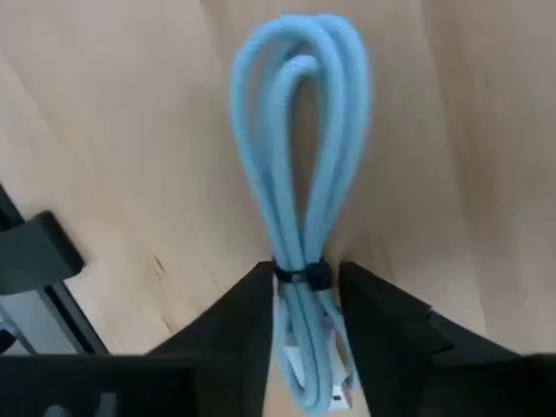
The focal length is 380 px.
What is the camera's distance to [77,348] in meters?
0.15

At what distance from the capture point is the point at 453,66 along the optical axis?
0.07 m

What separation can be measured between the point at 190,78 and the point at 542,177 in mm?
78

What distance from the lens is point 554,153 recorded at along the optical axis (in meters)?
0.07

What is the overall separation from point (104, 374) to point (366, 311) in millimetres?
61

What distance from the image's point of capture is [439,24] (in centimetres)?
6.9

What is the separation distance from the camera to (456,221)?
0.08 m

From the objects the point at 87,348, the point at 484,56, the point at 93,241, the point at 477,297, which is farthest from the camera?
the point at 87,348

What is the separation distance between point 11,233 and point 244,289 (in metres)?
0.09

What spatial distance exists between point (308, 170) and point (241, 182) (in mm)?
17

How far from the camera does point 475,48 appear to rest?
0.07 meters

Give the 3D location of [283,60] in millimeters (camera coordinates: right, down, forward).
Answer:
(1, -31, 79)

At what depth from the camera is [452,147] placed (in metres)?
0.08

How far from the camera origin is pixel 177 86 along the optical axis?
0.288ft

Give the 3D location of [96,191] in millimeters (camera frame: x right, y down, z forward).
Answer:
(-53, -5, 109)

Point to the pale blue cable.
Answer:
(304, 198)

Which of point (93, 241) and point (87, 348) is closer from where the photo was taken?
point (93, 241)

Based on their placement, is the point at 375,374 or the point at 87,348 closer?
the point at 375,374
